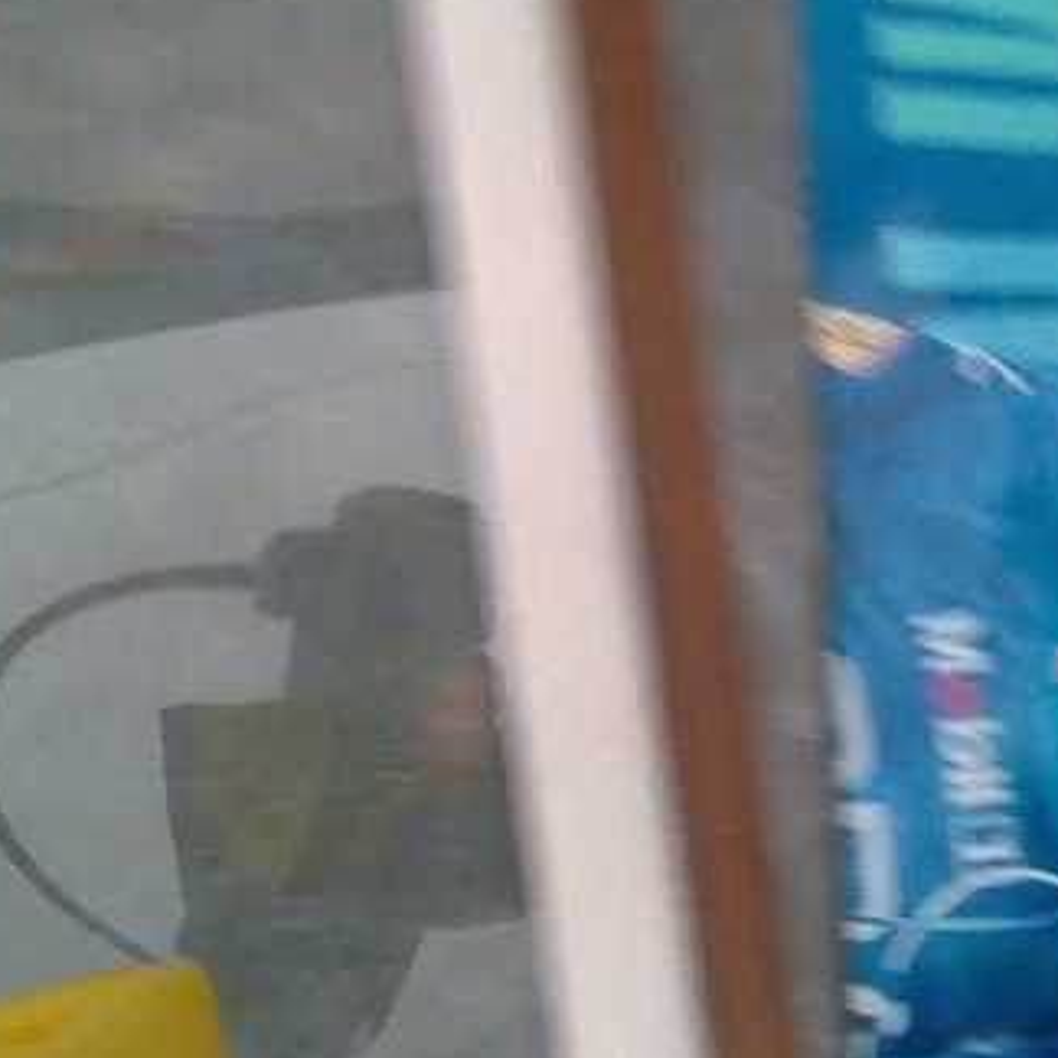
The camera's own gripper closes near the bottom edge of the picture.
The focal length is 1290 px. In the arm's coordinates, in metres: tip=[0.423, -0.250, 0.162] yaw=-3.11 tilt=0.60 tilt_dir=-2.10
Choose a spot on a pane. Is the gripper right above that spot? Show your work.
Pane: at (70, 308)
Going straight down, the gripper lands at: (477, 793)
Offset right in the image ≈ -0.066 m
Offset up in the image ≈ 0.082 m
Image right, in the arm's axes = (cos(yaw), sin(yaw)) = (cos(-3.11), sin(-3.11)) = (-1.000, -0.032)
Image up, in the arm's axes = (-sin(yaw), cos(yaw)) = (0.032, -1.000)
Move = offset right × image right + offset up × image up = -0.066 × (-1.000, -0.032) + 0.082 × (0.032, -1.000) = (0.069, -0.080) m
Goal = tip + move = (0.423, -0.250) + (0.069, -0.080) = (0.492, -0.330) m
Length of the move = √(0.069² + (-0.080)²) = 0.106 m
Lined up (within 0.02 m)? 0.106 ≥ 0.02, so no
